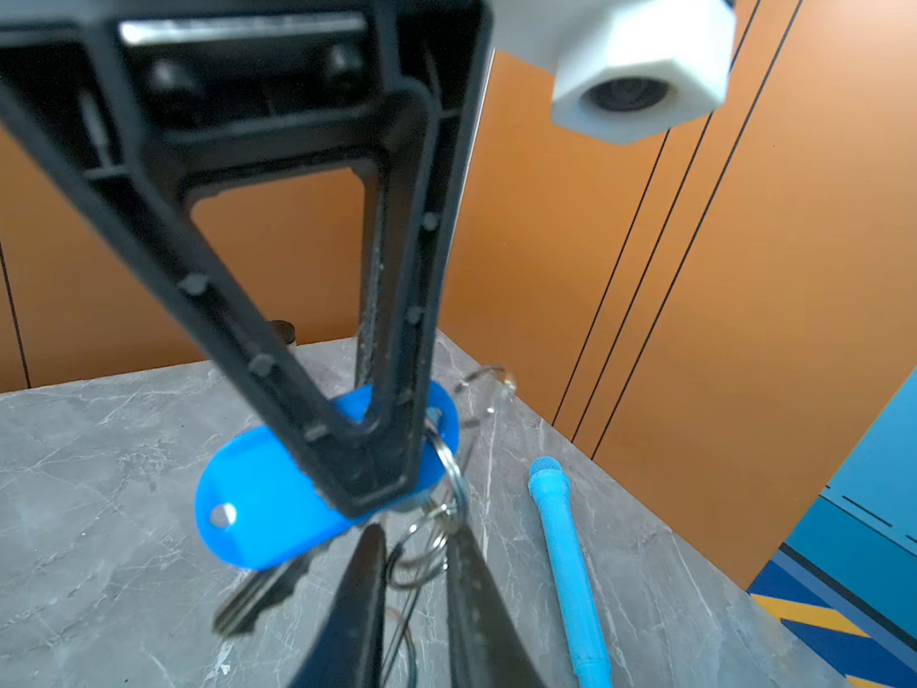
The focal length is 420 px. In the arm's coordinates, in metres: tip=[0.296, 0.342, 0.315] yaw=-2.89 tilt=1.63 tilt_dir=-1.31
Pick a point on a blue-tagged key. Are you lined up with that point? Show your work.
Blue-tagged key: pixel (263, 513)
Where the gripper would land, going straight down: (410, 541)
Error right in the picture ≈ -0.030 m
Error up in the picture ≈ -0.014 m, ignoring height (the point only appears above the landing spot because of the viewpoint)
Picture right, in the arm's axes = (cos(yaw), sin(yaw)) = (cos(-2.89), sin(-2.89)) = (-0.969, -0.249)
Picture up, in the arm's axes = (-sin(yaw), cos(yaw)) = (0.249, -0.969)
Move = error right * picture right + error up * picture up = -0.030 * (-0.969, -0.249) + (-0.014) * (0.249, -0.969) = (0.026, 0.021) m
Target = tip + move = (0.296, 0.342) + (0.026, 0.021) = (0.322, 0.363) m
Length of the move = sqrt(0.026^2 + 0.021^2) = 0.033 m
Lined up (within 0.02 m)? 0.033 >= 0.02, so no
